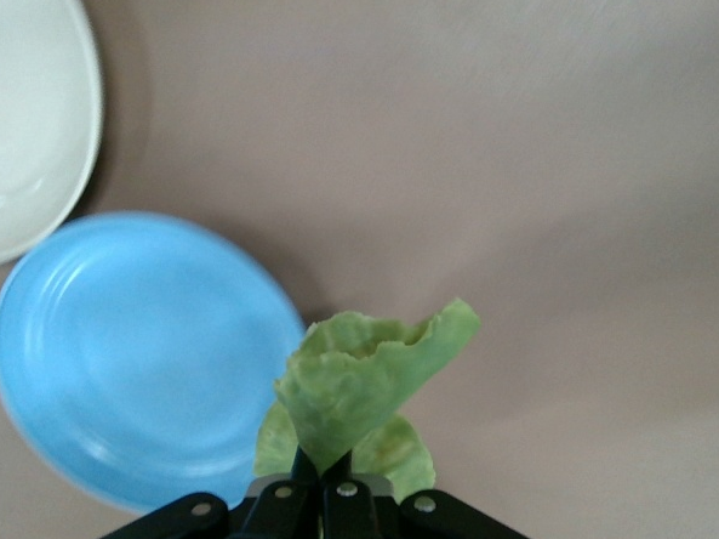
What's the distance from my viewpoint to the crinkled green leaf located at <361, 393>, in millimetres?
141 millimetres from the camera.

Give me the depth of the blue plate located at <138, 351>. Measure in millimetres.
289 millimetres, roughly.

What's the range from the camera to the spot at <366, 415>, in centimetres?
Roughly 14.2 centimetres.

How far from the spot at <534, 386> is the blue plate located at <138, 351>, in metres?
0.244 metres

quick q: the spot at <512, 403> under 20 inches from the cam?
yep

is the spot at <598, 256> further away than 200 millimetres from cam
yep

